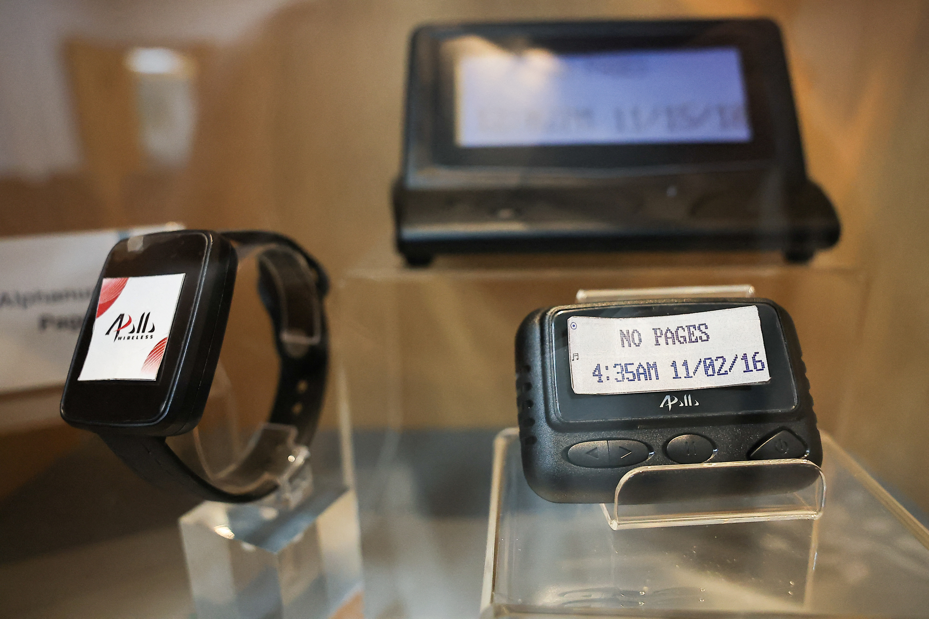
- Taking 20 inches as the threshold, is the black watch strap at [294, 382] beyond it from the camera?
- no
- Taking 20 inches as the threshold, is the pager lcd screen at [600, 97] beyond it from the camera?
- no
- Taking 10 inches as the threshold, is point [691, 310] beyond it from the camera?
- no
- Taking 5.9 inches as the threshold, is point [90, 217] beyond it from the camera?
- yes
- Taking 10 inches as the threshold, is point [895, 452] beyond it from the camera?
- no
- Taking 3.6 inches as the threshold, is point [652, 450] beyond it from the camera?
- yes
